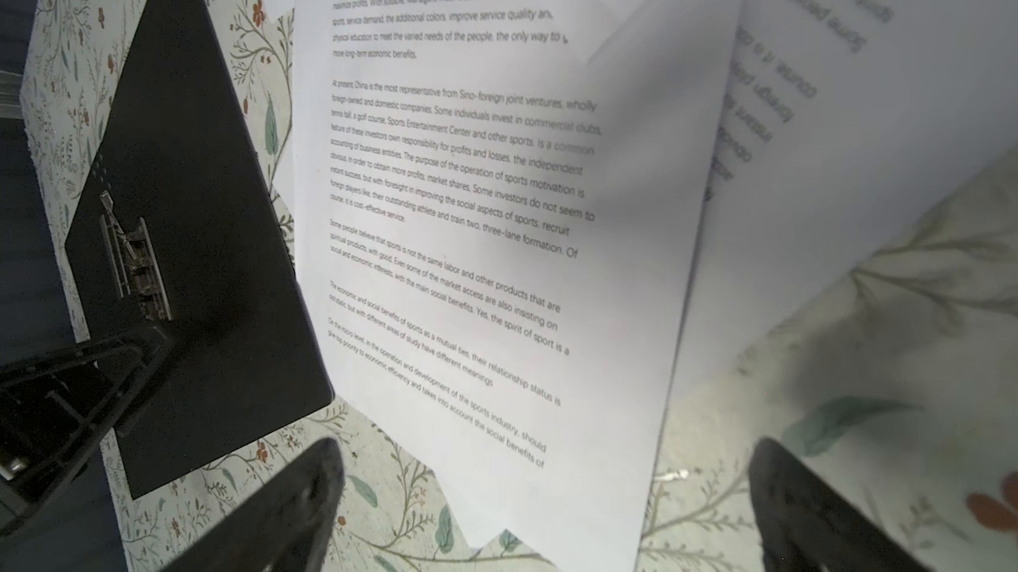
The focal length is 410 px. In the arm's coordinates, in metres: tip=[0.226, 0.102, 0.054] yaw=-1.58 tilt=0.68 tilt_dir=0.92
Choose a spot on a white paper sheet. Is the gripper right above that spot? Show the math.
White paper sheet: at (497, 328)
Where the gripper would land: (619, 385)
Offset right in the image ≈ -0.049 m
Offset up in the image ≈ 0.010 m
Image right, in the arm's axes = (cos(yaw), sin(yaw)) = (cos(-1.58), sin(-1.58)) = (-0.009, -1.000)
Image up, in the arm's axes = (-sin(yaw), cos(yaw)) = (1.000, -0.009)
Move = offset right · image right + offset up · image up = -0.049 · (-0.009, -1.000) + 0.010 · (1.000, -0.009) = (0.010, 0.049) m
Goal = tip + move = (0.226, 0.102) + (0.010, 0.049) = (0.236, 0.151) m
Distance to move = √(0.010² + 0.049²) = 0.050 m
Lined up (within 0.02 m)? 0.050 ≥ 0.02, so no
